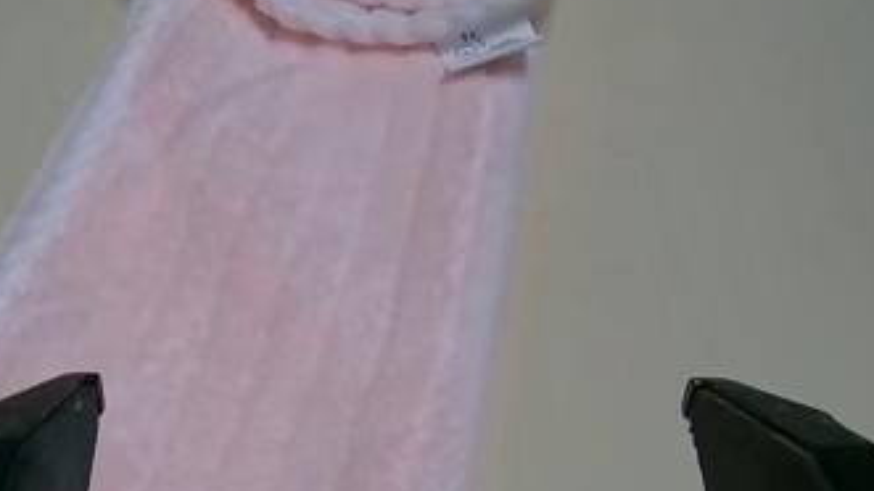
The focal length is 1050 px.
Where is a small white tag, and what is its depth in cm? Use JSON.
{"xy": [463, 51], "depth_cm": 28.6}
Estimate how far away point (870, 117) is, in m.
0.278
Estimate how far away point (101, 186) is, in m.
0.261
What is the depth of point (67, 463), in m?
0.111
